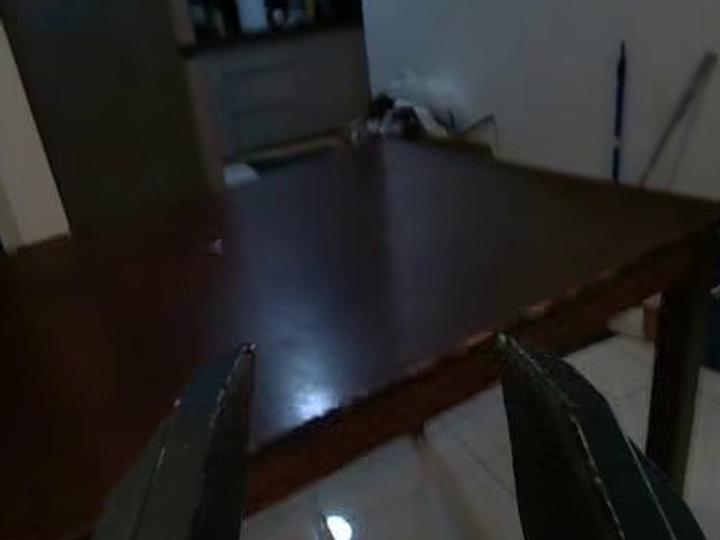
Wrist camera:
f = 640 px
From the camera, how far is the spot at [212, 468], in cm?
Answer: 7.9
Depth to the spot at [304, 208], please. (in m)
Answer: 0.860
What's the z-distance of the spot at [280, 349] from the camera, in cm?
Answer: 51.3
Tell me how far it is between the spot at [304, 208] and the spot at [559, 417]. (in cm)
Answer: 78.5
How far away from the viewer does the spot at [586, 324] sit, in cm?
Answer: 57.0
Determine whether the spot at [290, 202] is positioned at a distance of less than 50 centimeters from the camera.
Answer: no
